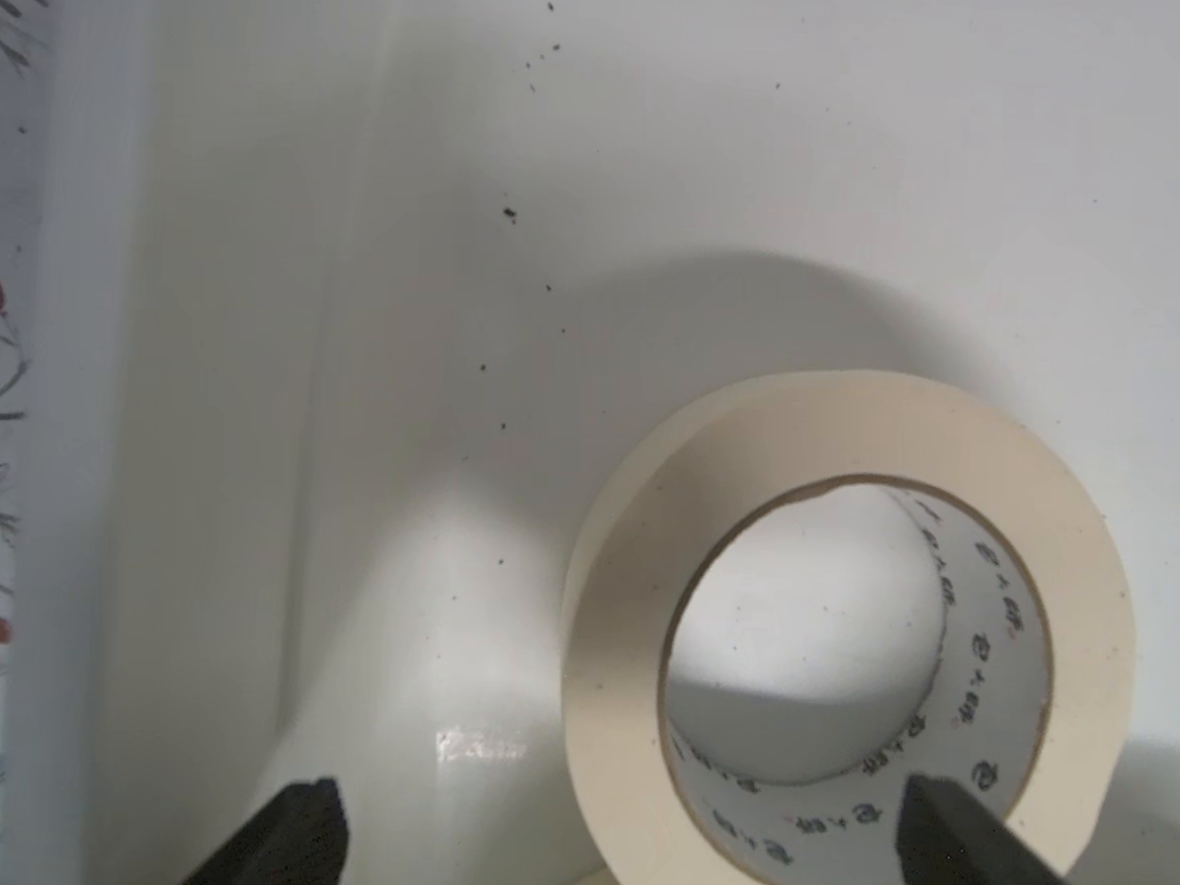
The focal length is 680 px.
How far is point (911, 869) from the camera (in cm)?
9.2
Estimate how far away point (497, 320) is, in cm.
15.8
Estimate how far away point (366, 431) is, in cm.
15.8
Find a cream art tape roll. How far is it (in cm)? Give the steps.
Location: (765, 867)
Opposite edges: (564, 681), (1131, 681)
Span in pixels = 1131 - 564 = 567 px
Physical span ≈ 11.7 cm
Depth = focal length · physical span / span in pixels = 680 · 11.7 / 567 = 14.0 cm
